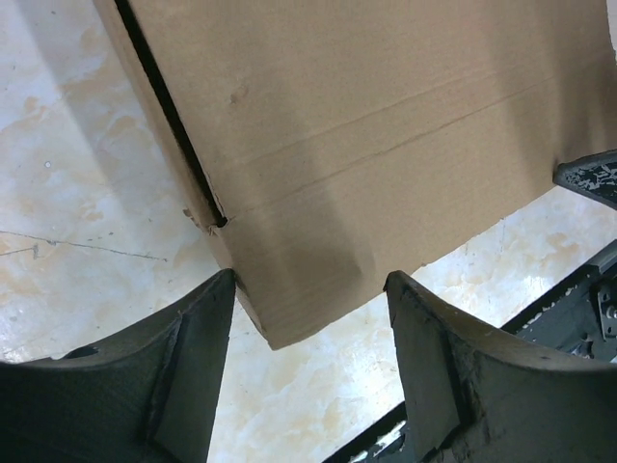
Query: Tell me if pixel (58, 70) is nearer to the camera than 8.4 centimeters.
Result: nope
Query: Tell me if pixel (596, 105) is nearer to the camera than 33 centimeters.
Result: yep
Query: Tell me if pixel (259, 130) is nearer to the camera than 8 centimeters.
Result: nope
